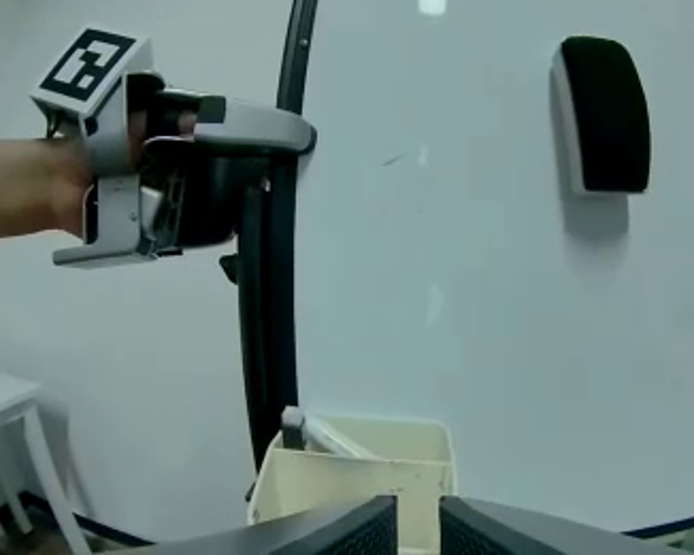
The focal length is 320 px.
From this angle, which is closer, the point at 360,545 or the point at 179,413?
the point at 360,545

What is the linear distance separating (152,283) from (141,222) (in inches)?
26.75

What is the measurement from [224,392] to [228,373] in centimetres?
5.5

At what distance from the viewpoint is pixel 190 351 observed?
79.8 centimetres

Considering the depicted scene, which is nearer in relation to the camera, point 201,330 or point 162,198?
point 162,198

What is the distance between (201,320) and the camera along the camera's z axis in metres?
0.789

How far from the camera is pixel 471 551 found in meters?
0.066

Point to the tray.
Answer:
(367, 473)

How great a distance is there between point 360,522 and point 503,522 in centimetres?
4.3

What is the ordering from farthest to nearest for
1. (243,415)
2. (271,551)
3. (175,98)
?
(243,415) > (175,98) > (271,551)

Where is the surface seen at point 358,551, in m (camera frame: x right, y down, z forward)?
(-0.001, 0.078, 0.073)

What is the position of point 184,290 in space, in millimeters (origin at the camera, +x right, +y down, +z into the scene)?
(-402, 23, 794)

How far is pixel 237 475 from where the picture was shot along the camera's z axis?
79.8 centimetres

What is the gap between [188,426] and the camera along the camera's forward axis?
2.675ft

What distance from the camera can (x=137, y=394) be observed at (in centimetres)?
84.4

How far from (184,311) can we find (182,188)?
2.084 feet

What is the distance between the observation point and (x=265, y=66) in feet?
2.723

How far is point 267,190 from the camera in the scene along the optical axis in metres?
0.245
